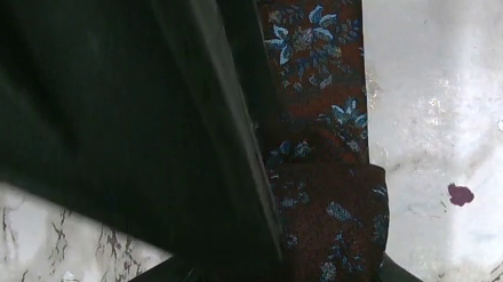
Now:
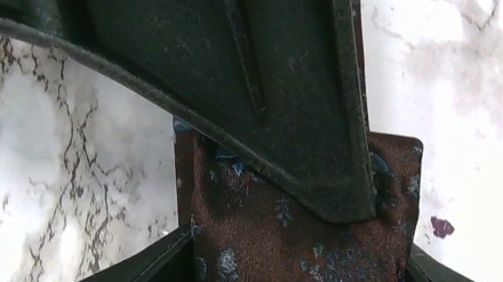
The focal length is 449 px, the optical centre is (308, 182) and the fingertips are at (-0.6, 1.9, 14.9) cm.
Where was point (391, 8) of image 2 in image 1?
out of view
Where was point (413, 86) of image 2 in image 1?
[436, 35]
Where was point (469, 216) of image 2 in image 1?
[490, 183]
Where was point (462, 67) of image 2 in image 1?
[496, 9]
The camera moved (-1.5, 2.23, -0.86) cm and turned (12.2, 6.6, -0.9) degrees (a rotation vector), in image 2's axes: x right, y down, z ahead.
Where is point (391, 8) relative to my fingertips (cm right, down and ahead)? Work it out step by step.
Same point in image 1: out of view, so can't triangulate
Depth by eye ~ 18.7 cm
Right of the camera = (x - centre x) * depth / focal length = (391 - 308) * 18.7 / 449 = 3.5 cm
Down from the camera = (y - centre y) * depth / focal length = (8 - 182) * 18.7 / 449 = -7.2 cm
Offset = (right, down, depth) - fingertips = (3.5, -7.2, 18.7) - (-0.6, 1.9, 14.9) = (4.1, -9.1, 3.8) cm
Between the fingers? no
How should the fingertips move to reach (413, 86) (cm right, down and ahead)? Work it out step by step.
Same point in image 1: (436, 35)
Lens distortion: small
Corrected for the turn = (436, 35) rotated by (-12.2, -6.6, 0.9) degrees = (379, 139)
Parallax in y = 139 - 86 = 53 px
Pixels from centre = 139 - 182 = -43 px
Depth = (focal length * move down - pixels from centre * move ahead) / parallax = (449 * 2.23 - (-43) * (-0.86)) / 53 = (1001.27 - 36.98) / 53 = 964.29 / 53 = 18.2 cm
Right of the camera = (x - centre x) * depth / focal length = (413 - 308) * 18.2 / 449 = 4.3 cm
Down from the camera = (y - centre y) * depth / focal length = (86 - 182) * 18.2 / 449 = -3.9 cm
Offset = (right, down, depth) - fingertips = (4.3, -3.9, 18.2) - (-0.6, 1.9, 14.9) = (4.9, -5.8, 3.3) cm
Between the fingers? no
